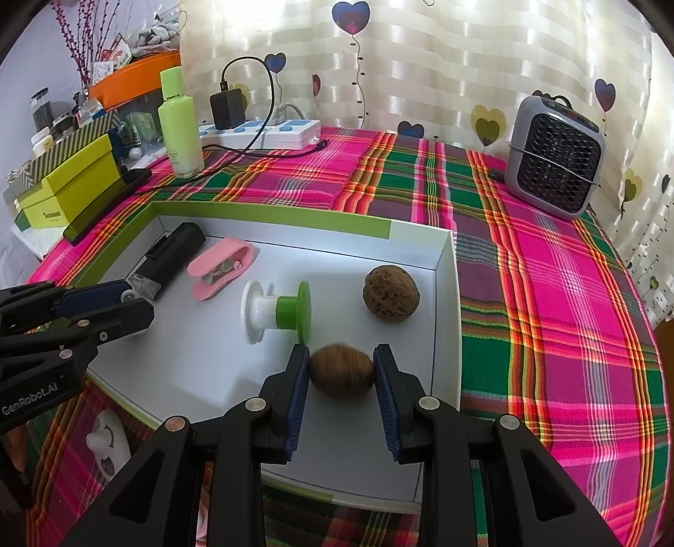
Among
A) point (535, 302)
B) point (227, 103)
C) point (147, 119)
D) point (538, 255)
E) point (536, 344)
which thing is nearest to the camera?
point (536, 344)

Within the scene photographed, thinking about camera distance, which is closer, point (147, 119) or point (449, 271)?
point (449, 271)

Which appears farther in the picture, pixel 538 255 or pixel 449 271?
pixel 538 255

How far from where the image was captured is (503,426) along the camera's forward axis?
0.191 ft

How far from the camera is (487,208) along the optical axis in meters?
0.243

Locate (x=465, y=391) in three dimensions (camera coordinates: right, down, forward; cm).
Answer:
(6.7, 6.1, 11.9)

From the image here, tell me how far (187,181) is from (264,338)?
0.261 m

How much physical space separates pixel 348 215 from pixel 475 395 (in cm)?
12.7

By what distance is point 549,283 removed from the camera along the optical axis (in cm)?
17.1

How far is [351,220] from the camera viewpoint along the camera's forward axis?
165 millimetres

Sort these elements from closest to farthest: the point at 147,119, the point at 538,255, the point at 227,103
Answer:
the point at 538,255
the point at 227,103
the point at 147,119

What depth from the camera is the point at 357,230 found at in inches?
6.67

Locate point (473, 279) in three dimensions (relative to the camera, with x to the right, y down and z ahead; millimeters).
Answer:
(96, 4, 173)

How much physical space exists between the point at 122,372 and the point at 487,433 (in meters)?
0.192

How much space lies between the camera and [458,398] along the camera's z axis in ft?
0.278

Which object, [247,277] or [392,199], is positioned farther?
[392,199]

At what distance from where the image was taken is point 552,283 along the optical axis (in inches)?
6.72

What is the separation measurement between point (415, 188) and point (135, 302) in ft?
0.863

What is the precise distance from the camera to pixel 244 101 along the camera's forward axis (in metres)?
0.460

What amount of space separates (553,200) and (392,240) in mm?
230

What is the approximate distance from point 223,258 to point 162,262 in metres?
0.053

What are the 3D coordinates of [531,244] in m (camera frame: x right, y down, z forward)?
(0.181, -0.030, 0.205)

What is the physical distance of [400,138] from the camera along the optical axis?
382mm
